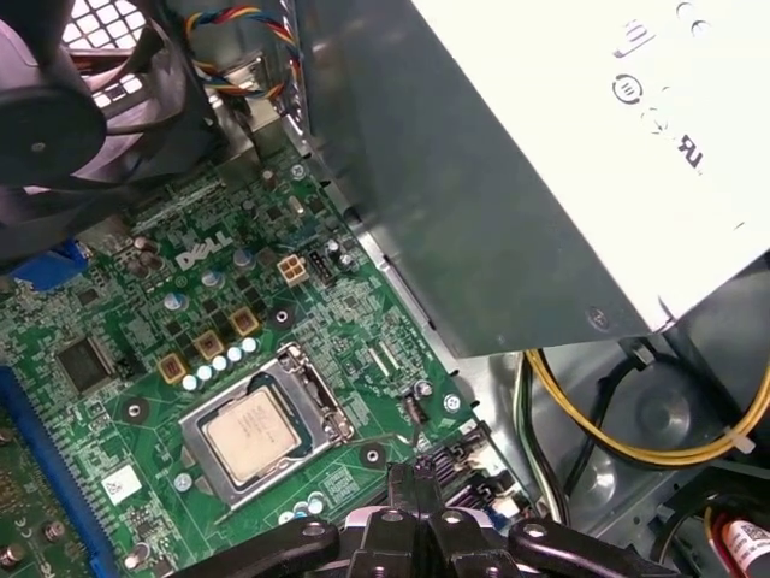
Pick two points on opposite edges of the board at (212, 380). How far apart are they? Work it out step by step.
Physical span ≈ 15.9 cm
Endpoints: (73, 473), (379, 271)
Span in the image = sqrt((379 - 73)^2 + (473 - 271)^2) = 367 px
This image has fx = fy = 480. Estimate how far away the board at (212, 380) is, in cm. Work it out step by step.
Depth = focal length * physical span / span in the image = 480 * 15.9 / 367 = 20.8 cm
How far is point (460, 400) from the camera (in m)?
0.221
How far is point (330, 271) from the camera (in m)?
0.224
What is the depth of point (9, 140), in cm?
11.9
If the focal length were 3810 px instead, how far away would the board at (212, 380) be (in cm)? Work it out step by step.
Depth = focal length * physical span / span in the image = 3810 * 15.9 / 367 = 165.1 cm
